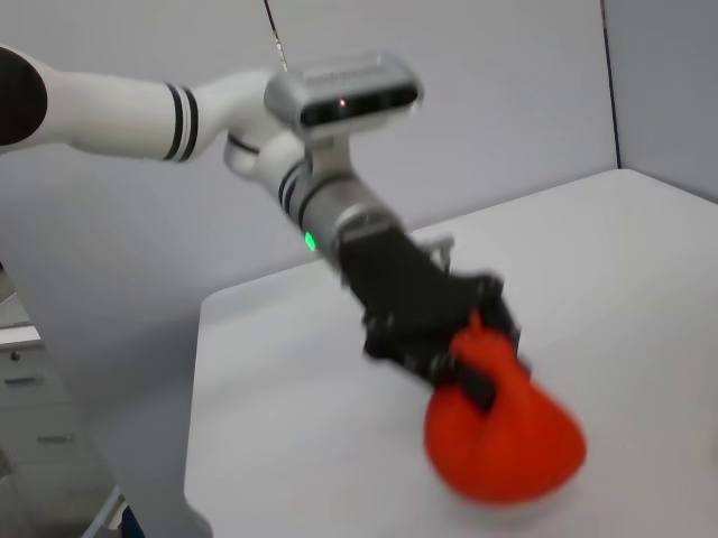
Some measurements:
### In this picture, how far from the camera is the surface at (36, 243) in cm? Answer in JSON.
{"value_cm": 81.9}

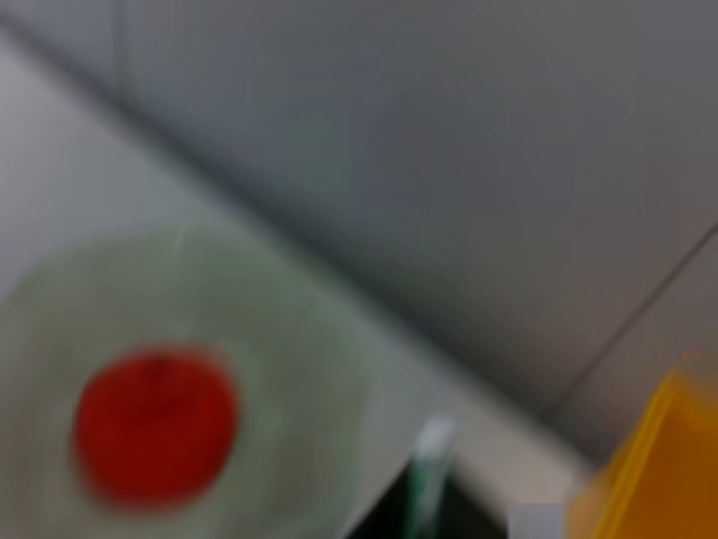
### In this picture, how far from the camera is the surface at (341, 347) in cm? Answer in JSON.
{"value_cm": 42.1}

